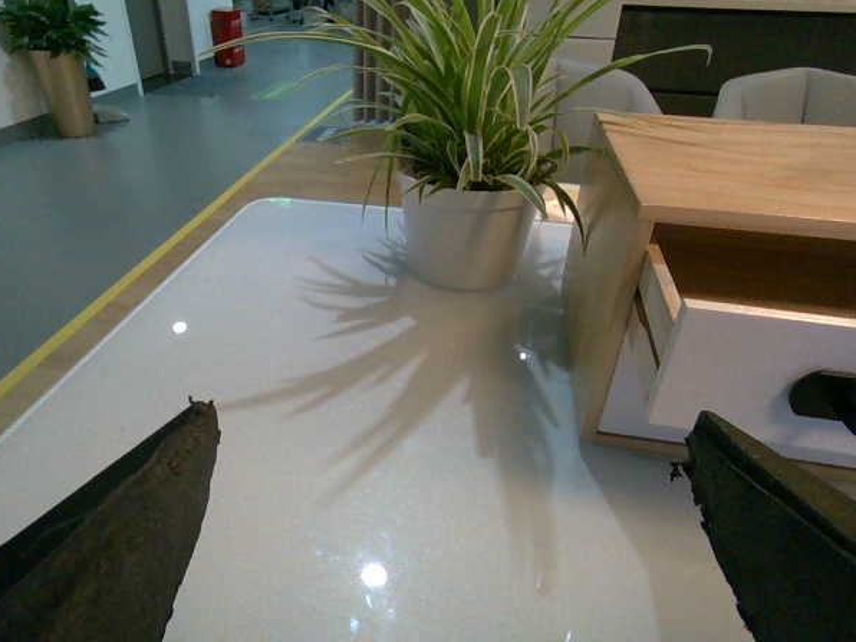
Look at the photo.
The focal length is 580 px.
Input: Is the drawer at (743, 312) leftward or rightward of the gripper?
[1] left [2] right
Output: [2] right
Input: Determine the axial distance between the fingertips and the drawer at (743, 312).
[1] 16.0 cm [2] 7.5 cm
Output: [1] 16.0 cm
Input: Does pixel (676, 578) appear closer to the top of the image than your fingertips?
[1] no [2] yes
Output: [1] no
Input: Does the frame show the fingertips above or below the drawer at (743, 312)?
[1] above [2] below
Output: [2] below
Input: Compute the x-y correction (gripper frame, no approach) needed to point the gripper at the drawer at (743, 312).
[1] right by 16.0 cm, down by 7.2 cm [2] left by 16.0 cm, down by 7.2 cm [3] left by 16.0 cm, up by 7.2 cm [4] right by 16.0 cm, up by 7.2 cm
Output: [1] right by 16.0 cm, down by 7.2 cm
